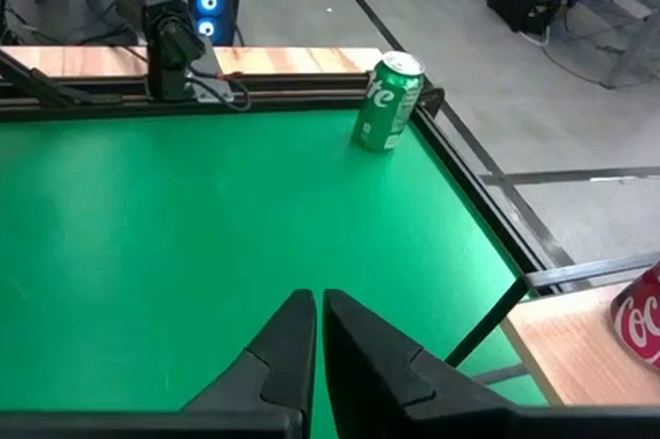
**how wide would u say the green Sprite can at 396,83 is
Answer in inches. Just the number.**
2.4

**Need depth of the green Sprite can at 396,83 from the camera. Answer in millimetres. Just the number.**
585

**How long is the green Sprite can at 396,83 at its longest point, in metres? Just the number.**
0.129

